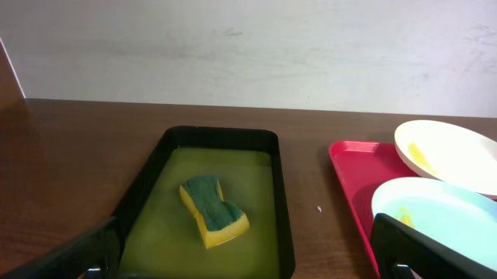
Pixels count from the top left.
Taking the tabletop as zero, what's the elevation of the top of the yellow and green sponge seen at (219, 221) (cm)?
3 cm
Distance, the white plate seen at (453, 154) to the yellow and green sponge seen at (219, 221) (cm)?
43 cm
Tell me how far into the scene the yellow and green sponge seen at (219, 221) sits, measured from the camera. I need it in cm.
28 cm
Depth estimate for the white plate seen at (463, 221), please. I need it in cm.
32 cm
